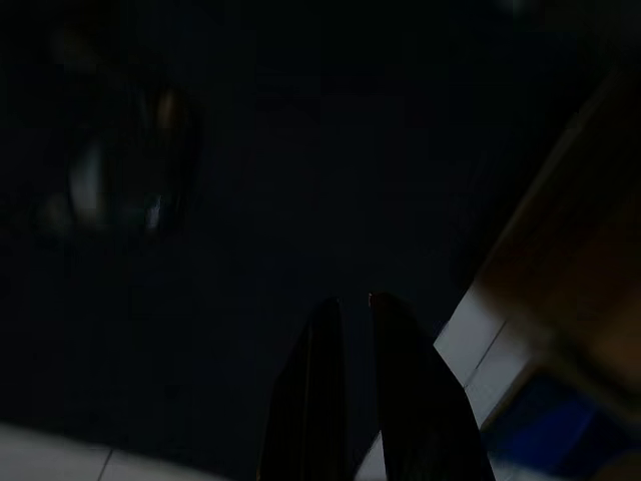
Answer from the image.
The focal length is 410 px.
lens-to-point (508,395) distance (mm):
845
lens-to-point (549,444) distance (mm):
906
point (567,443) depth estimate (mm):
915
